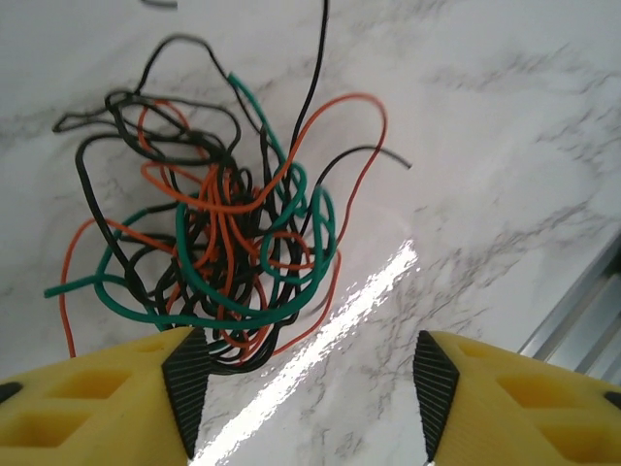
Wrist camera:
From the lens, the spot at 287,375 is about 18.9 centimeters away.
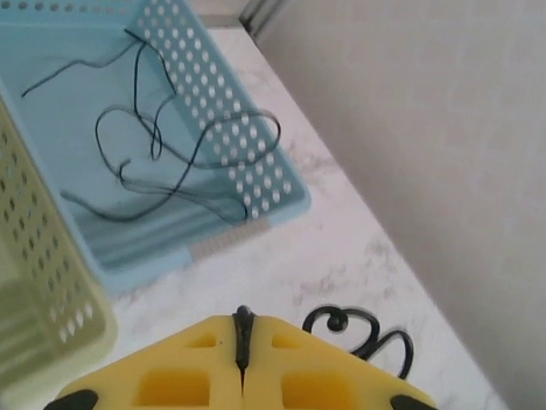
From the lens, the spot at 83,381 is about 6.6 centimeters away.
